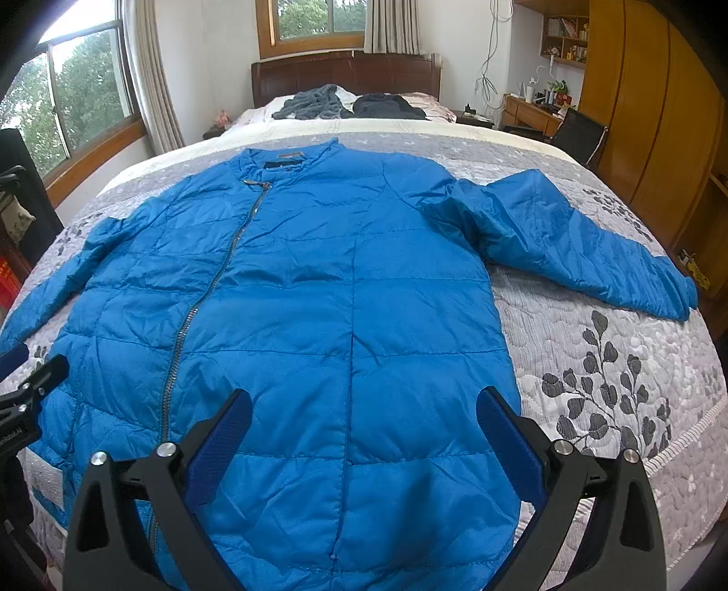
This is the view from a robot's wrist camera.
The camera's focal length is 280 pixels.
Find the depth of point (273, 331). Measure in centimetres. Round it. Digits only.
17

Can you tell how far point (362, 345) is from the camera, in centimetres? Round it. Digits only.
17

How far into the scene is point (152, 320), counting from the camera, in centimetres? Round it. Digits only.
18

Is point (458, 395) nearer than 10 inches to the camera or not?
yes

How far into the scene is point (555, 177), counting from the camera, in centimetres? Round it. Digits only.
40

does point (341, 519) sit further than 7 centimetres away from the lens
yes

